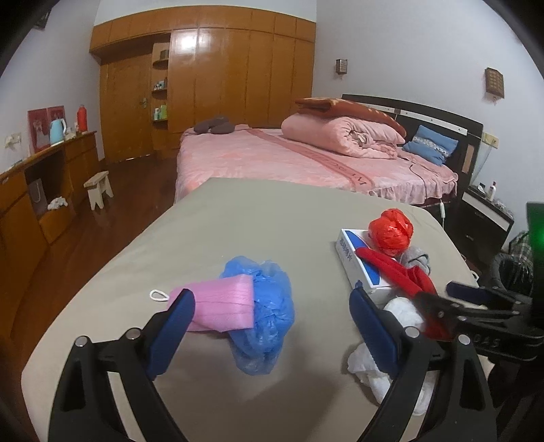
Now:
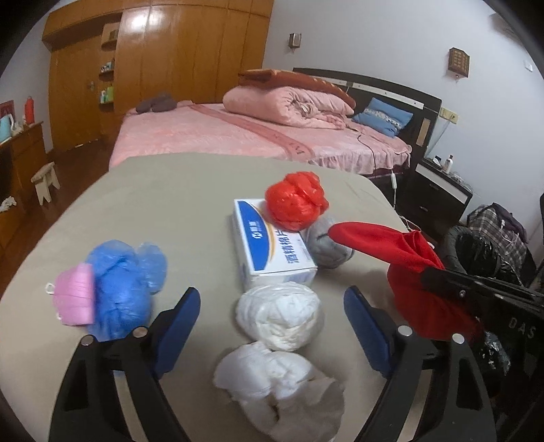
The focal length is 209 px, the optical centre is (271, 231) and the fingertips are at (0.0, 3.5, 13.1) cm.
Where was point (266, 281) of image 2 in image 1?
[382, 293]
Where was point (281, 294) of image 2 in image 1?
[399, 303]
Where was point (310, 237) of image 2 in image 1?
[402, 261]
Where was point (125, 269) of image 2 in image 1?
[269, 282]
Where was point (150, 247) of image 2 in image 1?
[272, 264]
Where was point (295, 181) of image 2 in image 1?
[395, 217]
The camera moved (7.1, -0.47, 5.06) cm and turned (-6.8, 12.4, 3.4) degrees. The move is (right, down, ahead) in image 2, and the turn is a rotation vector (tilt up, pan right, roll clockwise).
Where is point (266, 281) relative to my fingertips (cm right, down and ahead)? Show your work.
In image 1: (382, 293)
Lens distortion: too large to triangulate
Estimated depth ≈ 15.5 cm
Right of the camera = (x - centre x) * depth / focal length = (266 - 271) * 15.5 / 209 = -0.4 cm
Down from the camera = (y - centre y) * depth / focal length = (281 - 231) * 15.5 / 209 = 3.7 cm
From the fingertips = (right, down, depth) - fingertips = (-0.4, 3.7, 15.5) - (0.0, 3.5, 13.1) = (-0.4, 0.2, 2.4) cm
Between the fingers? no
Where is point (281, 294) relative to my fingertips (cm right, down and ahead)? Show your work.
In image 1: (399, 303)
Lens distortion: too large to triangulate
Estimated depth ≈ 12.4 cm
Right of the camera ≈ 0.6 cm
Down from the camera ≈ 3.9 cm
From the fingertips = (right, down, depth) - fingertips = (0.6, 3.9, 12.4) - (0.0, 3.5, 13.1) = (0.6, 0.4, -0.7) cm
Between the fingers? yes
